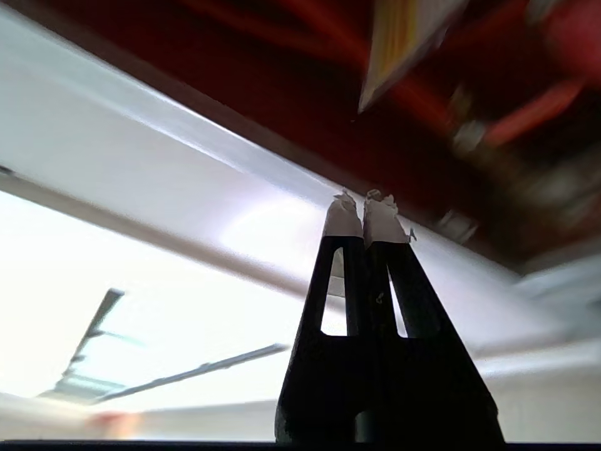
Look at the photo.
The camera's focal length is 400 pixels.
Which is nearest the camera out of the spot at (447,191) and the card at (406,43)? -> the card at (406,43)
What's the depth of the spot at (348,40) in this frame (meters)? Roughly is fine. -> about 0.30m
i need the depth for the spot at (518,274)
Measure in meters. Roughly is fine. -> about 0.39m
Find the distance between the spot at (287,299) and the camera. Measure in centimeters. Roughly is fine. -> about 110cm
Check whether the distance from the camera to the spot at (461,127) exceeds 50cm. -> no
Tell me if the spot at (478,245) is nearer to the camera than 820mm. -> yes
